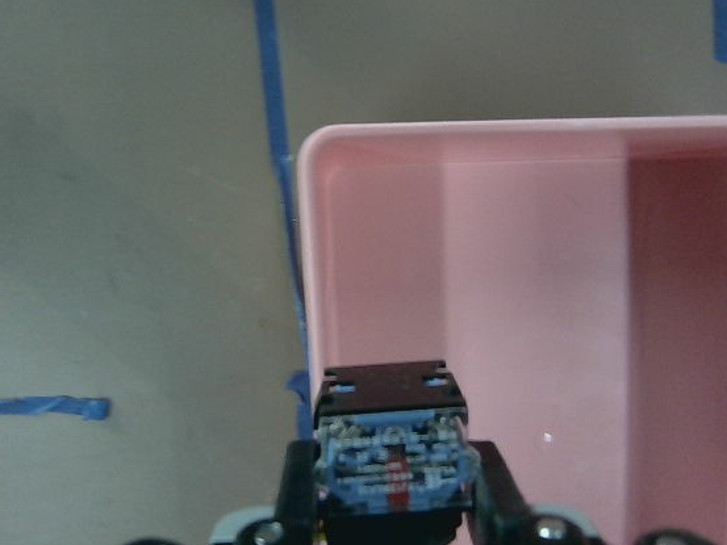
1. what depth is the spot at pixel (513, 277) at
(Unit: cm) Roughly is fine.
About 32 cm
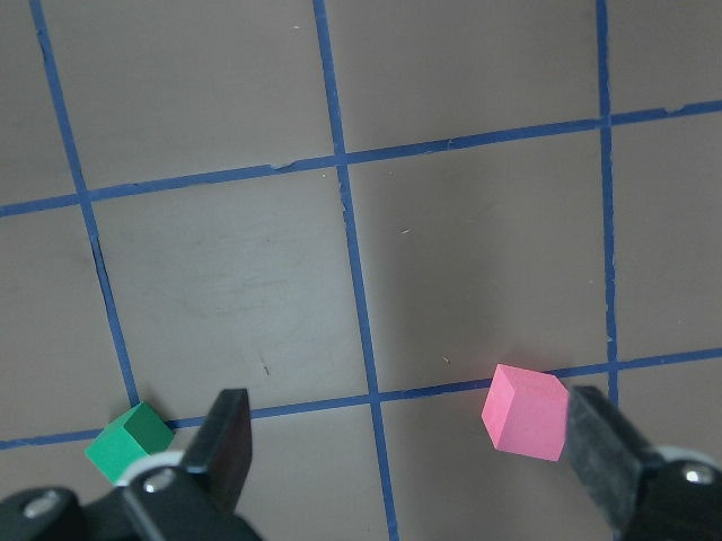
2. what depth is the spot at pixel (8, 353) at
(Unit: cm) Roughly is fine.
About 51 cm
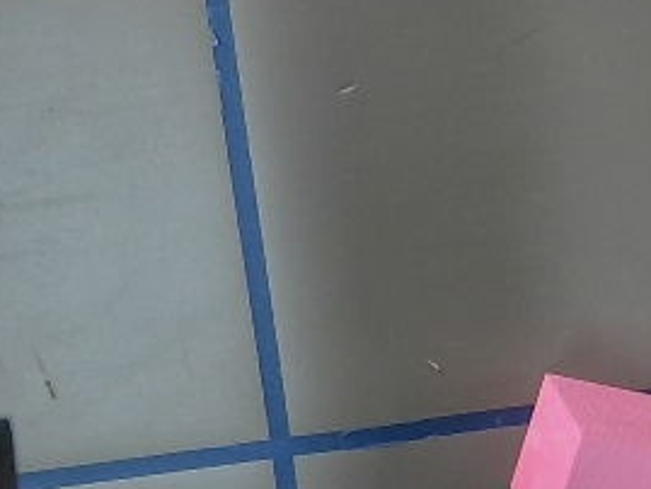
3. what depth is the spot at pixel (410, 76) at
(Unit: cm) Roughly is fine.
About 48 cm
